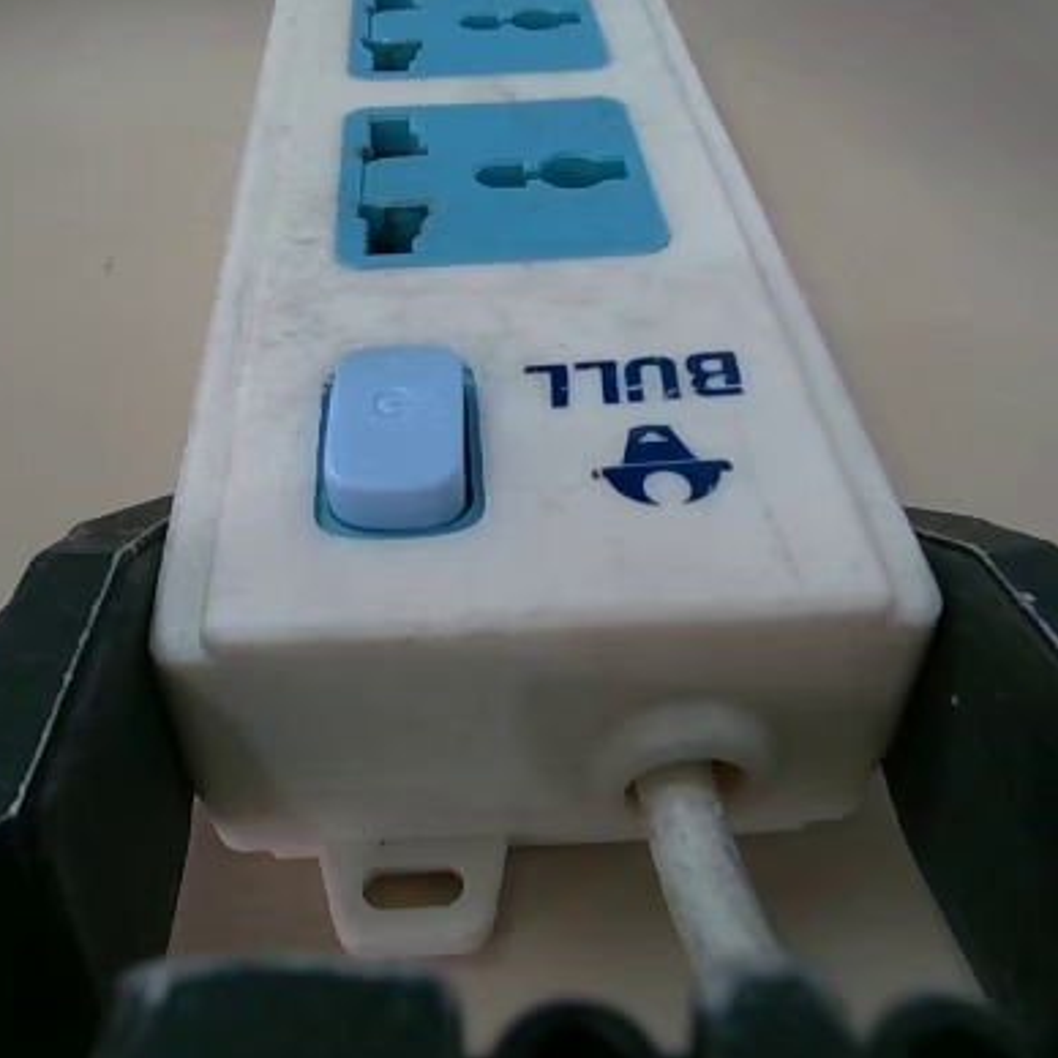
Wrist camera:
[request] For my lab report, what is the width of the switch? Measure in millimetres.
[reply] 10 mm
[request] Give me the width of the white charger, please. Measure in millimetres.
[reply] 57 mm
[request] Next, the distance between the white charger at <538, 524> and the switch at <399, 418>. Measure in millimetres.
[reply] 13 mm
